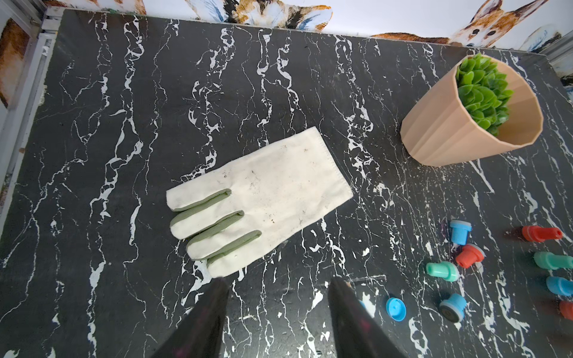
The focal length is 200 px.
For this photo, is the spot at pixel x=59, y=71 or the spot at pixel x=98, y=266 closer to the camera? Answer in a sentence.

Of the spot at pixel x=59, y=71 and the spot at pixel x=98, y=266, the one in front from the camera's view is the spot at pixel x=98, y=266.

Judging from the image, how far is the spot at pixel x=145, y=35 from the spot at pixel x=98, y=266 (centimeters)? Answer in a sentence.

The real-world distance between the spot at pixel x=145, y=35 and the spot at pixel x=98, y=266 is approximately 35.1 centimeters.

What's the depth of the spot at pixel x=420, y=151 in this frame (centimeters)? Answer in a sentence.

The camera sees the spot at pixel x=420, y=151 at a depth of 33.9 centimeters.

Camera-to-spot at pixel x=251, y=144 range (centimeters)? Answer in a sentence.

The distance between the camera and the spot at pixel x=251, y=144 comes out to 32.6 centimeters.

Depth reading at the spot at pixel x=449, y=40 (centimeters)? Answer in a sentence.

The picture puts the spot at pixel x=449, y=40 at a depth of 50.2 centimeters.

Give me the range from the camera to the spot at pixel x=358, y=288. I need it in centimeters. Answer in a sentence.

In this image, the depth of the spot at pixel x=358, y=288 is roughly 29.0 centimeters.

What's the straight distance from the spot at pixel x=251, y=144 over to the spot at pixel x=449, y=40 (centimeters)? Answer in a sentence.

Measured in 3D, the distance from the spot at pixel x=251, y=144 to the spot at pixel x=449, y=40 is 57.3 centimeters.

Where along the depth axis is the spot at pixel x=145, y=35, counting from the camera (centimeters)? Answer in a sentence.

Seen from the camera, the spot at pixel x=145, y=35 lies at a depth of 35.1 centimeters.

